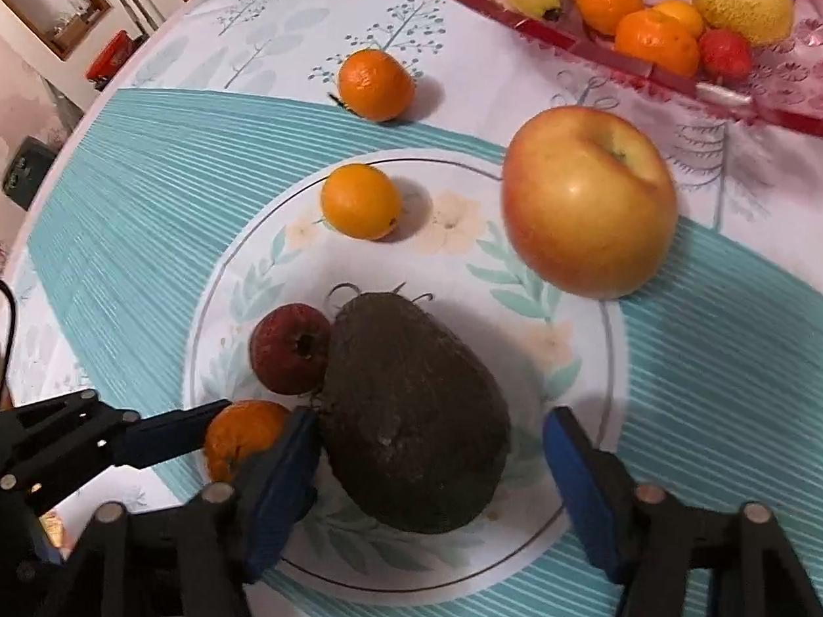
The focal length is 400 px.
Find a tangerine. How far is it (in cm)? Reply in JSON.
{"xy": [651, 36], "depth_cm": 14.0}
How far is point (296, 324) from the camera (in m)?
0.142
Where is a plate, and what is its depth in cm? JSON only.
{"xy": [553, 347], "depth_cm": 14.6}
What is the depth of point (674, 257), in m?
0.145
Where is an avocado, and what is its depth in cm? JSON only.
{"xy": [414, 424], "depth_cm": 9.8}
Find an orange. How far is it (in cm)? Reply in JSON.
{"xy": [378, 89], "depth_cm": 16.9}
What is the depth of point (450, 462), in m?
0.096
